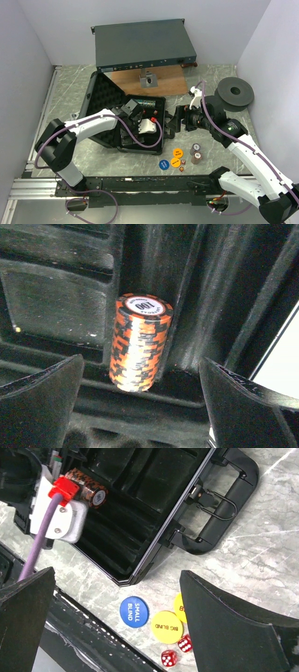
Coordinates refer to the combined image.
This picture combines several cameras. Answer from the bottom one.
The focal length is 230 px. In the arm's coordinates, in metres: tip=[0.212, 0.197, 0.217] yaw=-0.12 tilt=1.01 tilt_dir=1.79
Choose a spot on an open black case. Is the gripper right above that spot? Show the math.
Open black case: pixel (161, 471)
Where the gripper would land: (188, 564)
Gap right in the image ~ -0.035 m
Gap up in the image ~ 0.138 m
Image right, in the arm's axes = (cos(yaw), sin(yaw)) = (cos(-0.12), sin(-0.12)) = (0.993, -0.120)
Image up, in the arm's axes = (-sin(yaw), cos(yaw)) = (0.120, 0.993)
Move = gap right * image right + gap up * image up = -0.035 * (0.993, -0.120) + 0.138 * (0.120, 0.993) = (-0.018, 0.141) m
Target = tip + move = (0.212, 0.197) + (-0.018, 0.141) = (0.194, 0.338) m
Length of the move = sqrt((-0.018)**2 + 0.141**2) = 0.142 m
Lined up (within 0.02 m)? 0.142 >= 0.02, so no
